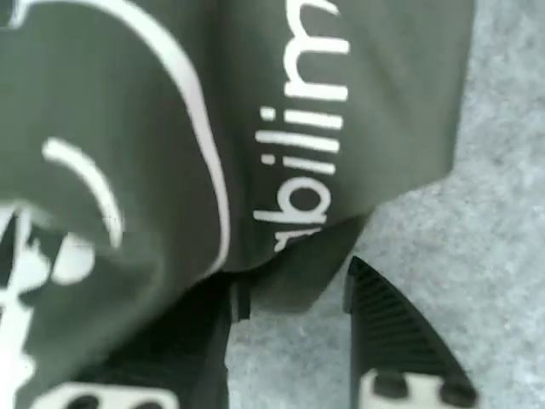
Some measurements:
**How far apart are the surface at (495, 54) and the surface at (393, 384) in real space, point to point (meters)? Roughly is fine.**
About 0.10 m apart.

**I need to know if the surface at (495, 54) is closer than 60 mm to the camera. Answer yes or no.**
no

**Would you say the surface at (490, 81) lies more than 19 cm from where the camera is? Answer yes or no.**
no

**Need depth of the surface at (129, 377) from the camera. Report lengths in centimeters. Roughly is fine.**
8 cm, roughly.

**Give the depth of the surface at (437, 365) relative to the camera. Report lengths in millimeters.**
82 mm.

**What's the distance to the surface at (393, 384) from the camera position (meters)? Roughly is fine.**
Maybe 0.08 m.

